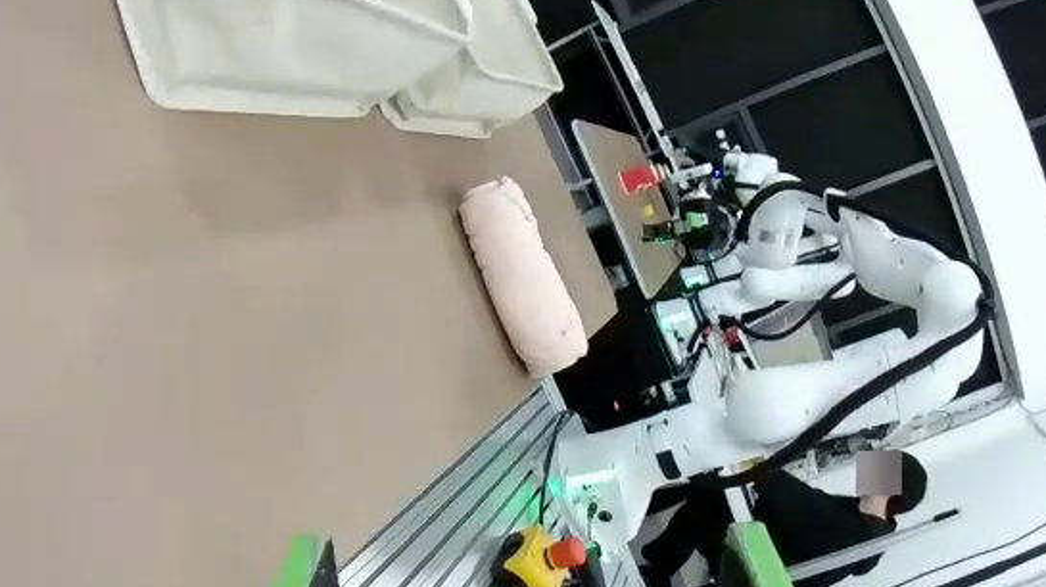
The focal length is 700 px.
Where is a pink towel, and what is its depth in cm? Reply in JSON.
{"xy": [523, 277], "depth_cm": 71.6}
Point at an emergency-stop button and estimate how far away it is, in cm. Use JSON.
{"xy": [546, 555], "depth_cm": 83.1}
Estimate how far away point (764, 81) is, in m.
4.135
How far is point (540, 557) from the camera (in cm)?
82.7
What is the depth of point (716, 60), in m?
4.182
